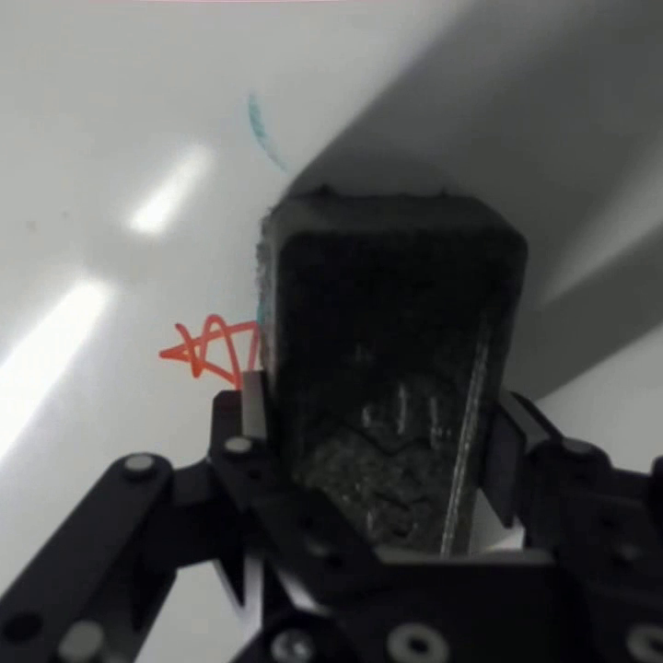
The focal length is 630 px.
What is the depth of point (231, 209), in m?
0.162
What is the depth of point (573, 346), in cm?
16.8
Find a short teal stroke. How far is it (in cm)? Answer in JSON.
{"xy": [252, 99], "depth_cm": 15.0}
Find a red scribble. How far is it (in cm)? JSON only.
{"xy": [187, 353], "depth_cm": 17.9}
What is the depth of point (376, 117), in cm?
14.9
